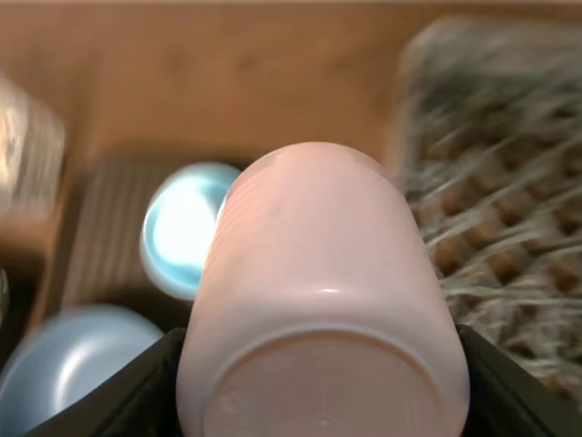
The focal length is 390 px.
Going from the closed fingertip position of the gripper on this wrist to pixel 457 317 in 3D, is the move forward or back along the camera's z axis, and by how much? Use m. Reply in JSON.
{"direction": "forward", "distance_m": 0.257}

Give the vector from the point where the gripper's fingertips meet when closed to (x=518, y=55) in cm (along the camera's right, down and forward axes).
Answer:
(18.1, -16.8, 21.5)

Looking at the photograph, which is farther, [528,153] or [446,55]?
[528,153]

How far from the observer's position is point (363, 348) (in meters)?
0.071

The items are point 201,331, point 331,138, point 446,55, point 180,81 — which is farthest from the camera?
point 180,81

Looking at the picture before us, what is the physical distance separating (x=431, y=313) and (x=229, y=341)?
0.039 meters

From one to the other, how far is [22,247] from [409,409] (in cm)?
51.7

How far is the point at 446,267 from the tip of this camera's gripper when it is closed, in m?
0.304

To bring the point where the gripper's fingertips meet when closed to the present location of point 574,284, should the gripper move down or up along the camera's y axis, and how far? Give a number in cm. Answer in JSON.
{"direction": "down", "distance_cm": 2.5}

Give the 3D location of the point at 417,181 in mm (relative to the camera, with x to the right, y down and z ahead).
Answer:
(125, -36, 381)

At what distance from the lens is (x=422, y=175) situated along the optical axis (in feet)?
1.250

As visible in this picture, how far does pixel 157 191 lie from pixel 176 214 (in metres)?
0.082

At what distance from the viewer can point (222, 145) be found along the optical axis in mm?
446

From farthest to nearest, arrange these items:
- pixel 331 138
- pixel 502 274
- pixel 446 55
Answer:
pixel 331 138
pixel 502 274
pixel 446 55

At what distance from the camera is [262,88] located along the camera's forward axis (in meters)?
0.449

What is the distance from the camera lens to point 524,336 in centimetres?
34.0

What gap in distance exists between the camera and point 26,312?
0.452 metres

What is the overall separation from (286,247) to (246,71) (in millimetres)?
417

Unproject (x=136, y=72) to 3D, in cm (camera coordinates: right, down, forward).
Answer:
(-18.6, -17.7, 48.3)

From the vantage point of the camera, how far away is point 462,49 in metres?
0.315

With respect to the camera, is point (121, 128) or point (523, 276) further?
point (121, 128)

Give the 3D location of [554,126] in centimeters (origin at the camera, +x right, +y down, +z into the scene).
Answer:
(24.7, -8.6, 35.2)

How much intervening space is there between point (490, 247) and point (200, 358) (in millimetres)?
349

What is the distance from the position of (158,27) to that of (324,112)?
0.239 m

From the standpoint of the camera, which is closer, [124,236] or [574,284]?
[574,284]

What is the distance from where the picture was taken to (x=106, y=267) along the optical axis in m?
0.445

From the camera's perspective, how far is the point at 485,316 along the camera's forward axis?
348mm
